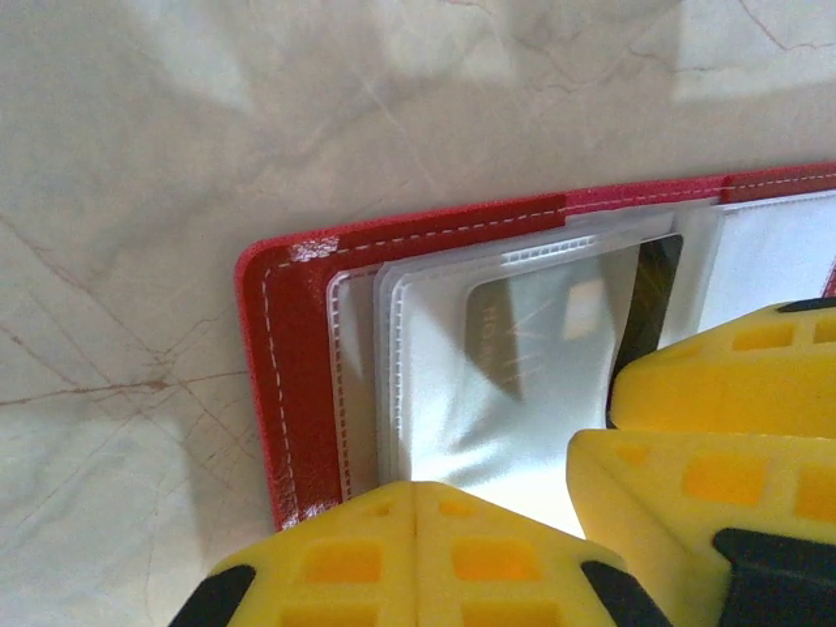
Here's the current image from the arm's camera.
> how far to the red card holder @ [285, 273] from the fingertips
The distance from the fingertips to the red card holder is 4.9 cm.
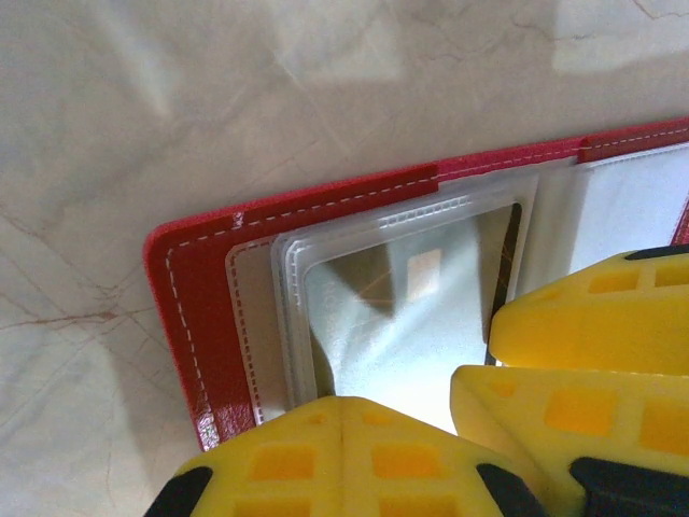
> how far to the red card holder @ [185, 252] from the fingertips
The distance from the fingertips to the red card holder is 5.0 cm.
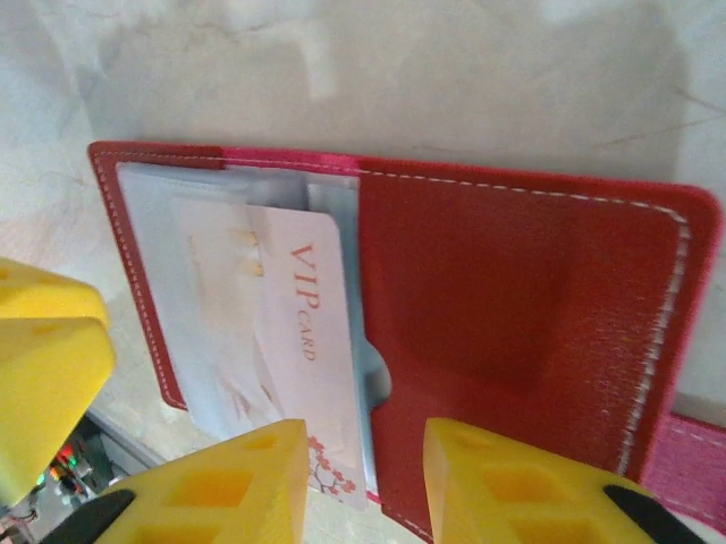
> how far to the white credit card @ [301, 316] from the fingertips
The distance from the fingertips to the white credit card @ [301, 316] is 3.1 cm.
